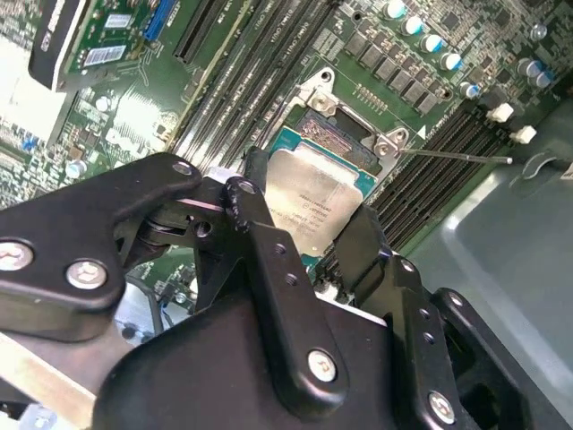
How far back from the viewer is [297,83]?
0.196 meters

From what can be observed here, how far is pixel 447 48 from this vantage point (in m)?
0.189

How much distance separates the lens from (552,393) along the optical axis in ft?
0.441

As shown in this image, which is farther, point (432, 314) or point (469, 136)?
point (469, 136)

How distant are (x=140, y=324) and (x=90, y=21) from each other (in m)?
0.243

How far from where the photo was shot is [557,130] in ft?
0.650

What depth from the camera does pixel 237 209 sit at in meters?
0.098

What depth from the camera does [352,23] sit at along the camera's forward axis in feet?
0.602

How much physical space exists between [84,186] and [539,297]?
18.6 cm

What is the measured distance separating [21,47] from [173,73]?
76 millimetres

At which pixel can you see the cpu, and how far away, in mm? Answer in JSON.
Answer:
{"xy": [313, 201], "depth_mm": 145}

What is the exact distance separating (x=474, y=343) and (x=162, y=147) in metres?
0.186

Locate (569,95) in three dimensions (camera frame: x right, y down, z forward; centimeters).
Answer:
(16.4, -6.8, 20.2)

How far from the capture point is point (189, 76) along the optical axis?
19.4cm

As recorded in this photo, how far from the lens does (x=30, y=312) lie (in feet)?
0.173

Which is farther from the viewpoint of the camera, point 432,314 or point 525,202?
point 525,202

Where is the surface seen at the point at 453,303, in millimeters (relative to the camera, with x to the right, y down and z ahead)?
(52, 28, 110)

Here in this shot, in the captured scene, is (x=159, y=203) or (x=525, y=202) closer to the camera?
(x=159, y=203)
